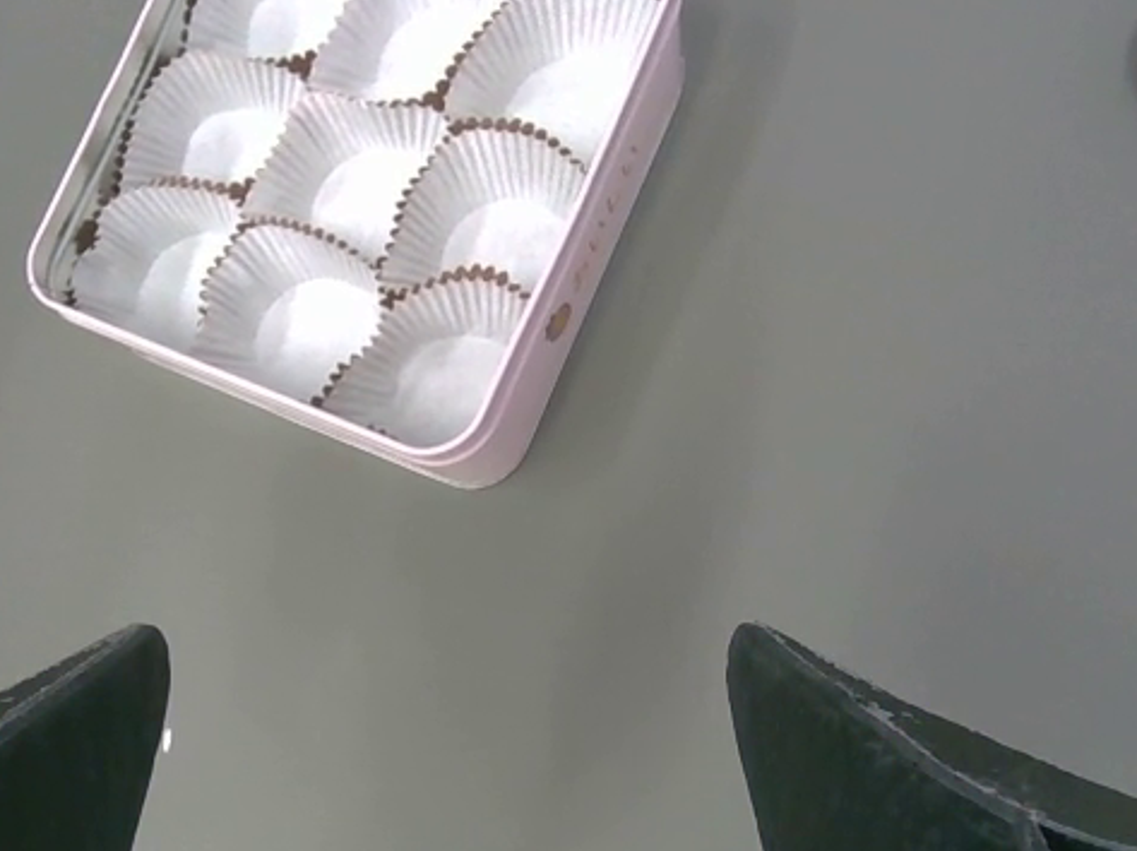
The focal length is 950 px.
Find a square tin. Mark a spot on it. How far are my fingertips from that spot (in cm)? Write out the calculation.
Where the fingertips would meet: at (444, 645), depth: about 14.9 cm
Square tin: at (592, 241), depth: about 30.6 cm
Ahead = object depth - fingertip depth = 30.6 - 14.9 = 15.7 cm
Right of the fingertips: about 4.4 cm
Down from the fingertips: about -11.0 cm
Total distance = sqrt(ahead^2 + right^2 + down^2) = sqrt(15.7^2 + 4.4^2 + (-11.0)^2) = 19.7 cm
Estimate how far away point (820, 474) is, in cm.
30.4
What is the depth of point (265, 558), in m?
0.350
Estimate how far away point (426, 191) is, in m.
0.319
